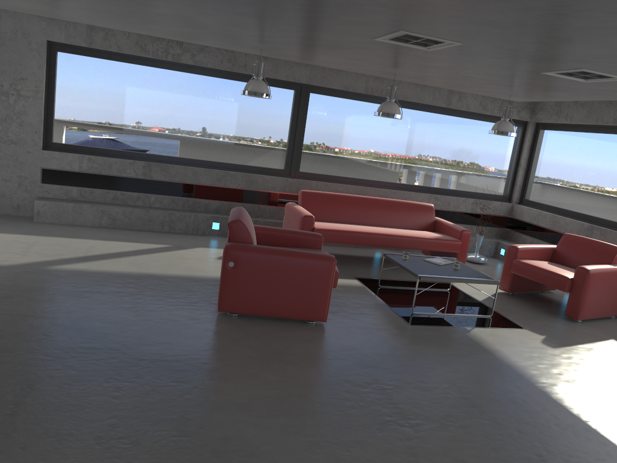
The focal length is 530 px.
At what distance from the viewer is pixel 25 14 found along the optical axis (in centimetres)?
713

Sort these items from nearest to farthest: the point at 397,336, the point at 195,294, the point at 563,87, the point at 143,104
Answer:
the point at 397,336 < the point at 195,294 < the point at 563,87 < the point at 143,104

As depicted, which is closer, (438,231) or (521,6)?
(521,6)

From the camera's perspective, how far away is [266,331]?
4.69 metres

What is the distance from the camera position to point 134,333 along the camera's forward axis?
4.27 meters

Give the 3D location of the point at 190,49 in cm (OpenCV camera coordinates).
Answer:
(-171, -265, 777)

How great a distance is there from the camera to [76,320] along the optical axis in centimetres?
436

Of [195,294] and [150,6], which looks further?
[195,294]

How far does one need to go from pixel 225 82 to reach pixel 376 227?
3.18 m

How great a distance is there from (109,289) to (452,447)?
3.47 m

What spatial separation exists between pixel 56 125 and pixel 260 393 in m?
5.82

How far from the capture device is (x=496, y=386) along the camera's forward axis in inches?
168

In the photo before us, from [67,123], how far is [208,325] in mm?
4657

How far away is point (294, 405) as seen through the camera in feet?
11.6

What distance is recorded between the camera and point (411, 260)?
6.42 metres

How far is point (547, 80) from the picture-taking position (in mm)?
5708

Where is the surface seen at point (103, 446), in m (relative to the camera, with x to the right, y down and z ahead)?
(-1.08, 1.14, 2.83)

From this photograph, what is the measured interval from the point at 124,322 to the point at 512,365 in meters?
3.38

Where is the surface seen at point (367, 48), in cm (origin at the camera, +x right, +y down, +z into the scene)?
(58, -182, 531)

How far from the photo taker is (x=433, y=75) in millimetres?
6580

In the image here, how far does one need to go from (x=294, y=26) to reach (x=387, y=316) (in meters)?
2.97

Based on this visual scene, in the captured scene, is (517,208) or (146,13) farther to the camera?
(517,208)

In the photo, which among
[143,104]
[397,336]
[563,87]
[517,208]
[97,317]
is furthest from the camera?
[517,208]
